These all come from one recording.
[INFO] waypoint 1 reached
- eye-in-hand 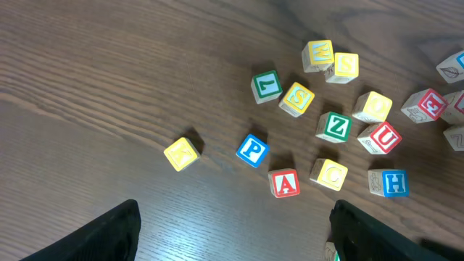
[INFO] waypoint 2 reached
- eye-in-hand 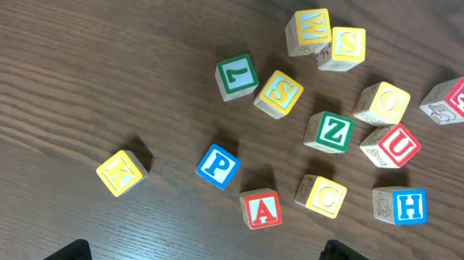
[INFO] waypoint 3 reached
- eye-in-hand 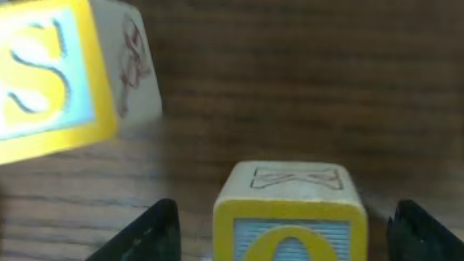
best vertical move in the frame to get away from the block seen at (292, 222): down
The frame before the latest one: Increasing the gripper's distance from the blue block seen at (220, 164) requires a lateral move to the left.
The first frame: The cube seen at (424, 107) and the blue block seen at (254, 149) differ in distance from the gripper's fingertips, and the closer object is the blue block.
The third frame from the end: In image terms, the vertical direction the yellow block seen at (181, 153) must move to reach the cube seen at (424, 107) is up.
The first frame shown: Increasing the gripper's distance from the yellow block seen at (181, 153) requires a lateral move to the right.
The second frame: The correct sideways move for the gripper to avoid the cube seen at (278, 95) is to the left.
